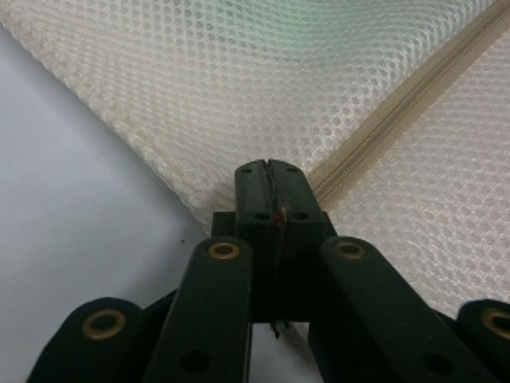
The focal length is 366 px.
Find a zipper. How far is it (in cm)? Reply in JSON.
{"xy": [398, 116], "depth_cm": 12.7}
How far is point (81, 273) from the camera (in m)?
0.10
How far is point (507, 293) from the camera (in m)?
0.10
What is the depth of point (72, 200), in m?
0.11
